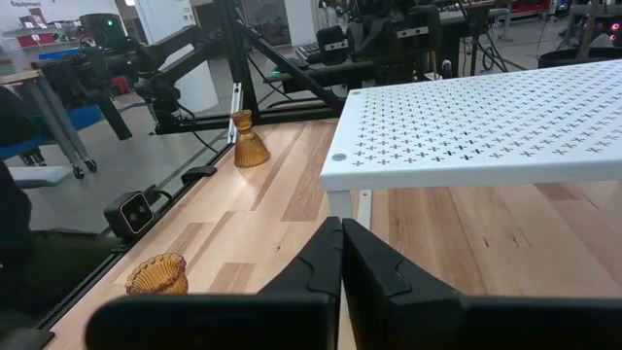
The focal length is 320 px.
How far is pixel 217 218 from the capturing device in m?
0.431

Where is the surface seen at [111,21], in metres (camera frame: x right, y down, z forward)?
(-0.372, -0.288, 0.579)

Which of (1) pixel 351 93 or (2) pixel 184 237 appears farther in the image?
(2) pixel 184 237

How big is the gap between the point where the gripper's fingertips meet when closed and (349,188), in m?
0.089

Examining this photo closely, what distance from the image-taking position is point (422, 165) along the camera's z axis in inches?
7.33

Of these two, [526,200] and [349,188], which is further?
[526,200]

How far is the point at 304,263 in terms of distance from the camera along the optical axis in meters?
0.071

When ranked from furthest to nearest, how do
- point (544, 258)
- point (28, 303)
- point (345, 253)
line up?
1. point (28, 303)
2. point (544, 258)
3. point (345, 253)

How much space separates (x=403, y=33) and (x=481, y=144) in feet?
1.122

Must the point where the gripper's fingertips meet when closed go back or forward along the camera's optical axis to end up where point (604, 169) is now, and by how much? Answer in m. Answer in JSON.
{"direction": "forward", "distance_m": 0.053}

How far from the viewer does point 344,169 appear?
7.77 inches

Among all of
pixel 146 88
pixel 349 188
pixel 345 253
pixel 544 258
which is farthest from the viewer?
pixel 146 88

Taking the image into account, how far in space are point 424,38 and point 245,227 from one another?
38.4 cm

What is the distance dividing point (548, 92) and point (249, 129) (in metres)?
0.437

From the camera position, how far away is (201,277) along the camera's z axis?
0.330m

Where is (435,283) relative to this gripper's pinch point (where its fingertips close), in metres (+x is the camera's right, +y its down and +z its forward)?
(0.014, 0.002, -0.047)

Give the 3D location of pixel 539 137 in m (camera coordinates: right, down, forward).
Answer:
(0.142, -0.025, 0.197)

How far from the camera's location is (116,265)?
1.210 feet

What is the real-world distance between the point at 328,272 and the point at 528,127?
8.23 inches

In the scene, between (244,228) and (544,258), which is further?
(244,228)

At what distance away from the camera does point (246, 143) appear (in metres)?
0.571

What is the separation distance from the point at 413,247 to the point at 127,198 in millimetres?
352

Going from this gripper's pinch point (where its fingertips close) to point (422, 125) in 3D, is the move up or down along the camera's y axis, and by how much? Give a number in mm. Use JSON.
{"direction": "up", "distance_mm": 59}

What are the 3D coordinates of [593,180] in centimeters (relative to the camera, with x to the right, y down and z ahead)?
(14.8, 0.1, 16.6)

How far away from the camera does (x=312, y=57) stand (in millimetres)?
1074

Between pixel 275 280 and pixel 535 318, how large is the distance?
0.044 metres

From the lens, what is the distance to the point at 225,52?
73.2cm
